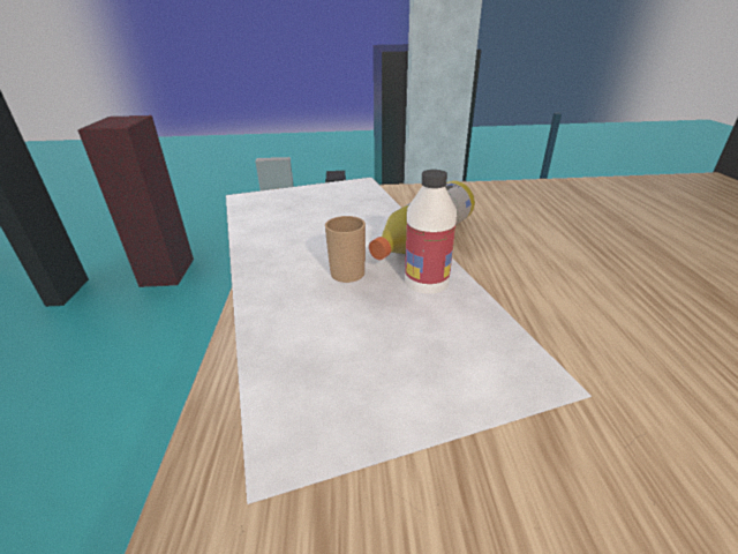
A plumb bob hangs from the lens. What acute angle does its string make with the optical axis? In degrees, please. 57 degrees.
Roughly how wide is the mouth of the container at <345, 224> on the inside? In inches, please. 1.9 inches.
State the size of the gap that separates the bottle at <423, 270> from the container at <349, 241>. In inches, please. 2.2 inches.
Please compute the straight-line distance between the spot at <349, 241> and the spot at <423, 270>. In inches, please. 4.0 inches.
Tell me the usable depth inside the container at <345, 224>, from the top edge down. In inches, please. 2.8 inches.
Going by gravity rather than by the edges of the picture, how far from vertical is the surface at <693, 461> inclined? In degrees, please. 90 degrees.
